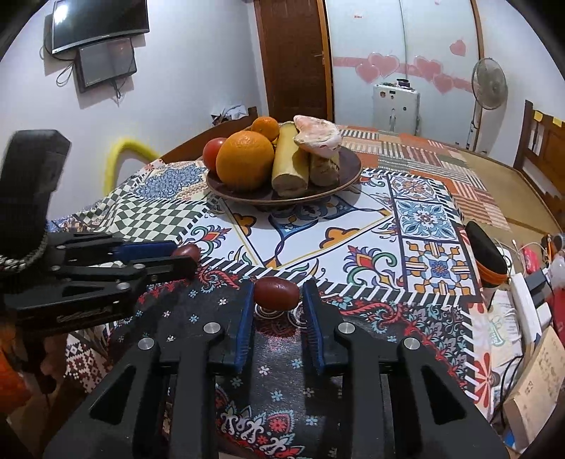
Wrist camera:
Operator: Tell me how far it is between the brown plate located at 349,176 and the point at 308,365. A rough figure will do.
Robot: around 19 centimetres
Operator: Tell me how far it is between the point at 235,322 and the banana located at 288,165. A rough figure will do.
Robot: around 16 centimetres
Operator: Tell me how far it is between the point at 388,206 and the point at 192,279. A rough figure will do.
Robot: around 21 centimetres
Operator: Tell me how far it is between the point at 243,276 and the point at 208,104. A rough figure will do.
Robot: around 207 centimetres
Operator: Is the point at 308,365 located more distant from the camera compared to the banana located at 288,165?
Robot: no
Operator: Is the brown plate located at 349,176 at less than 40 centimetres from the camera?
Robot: yes
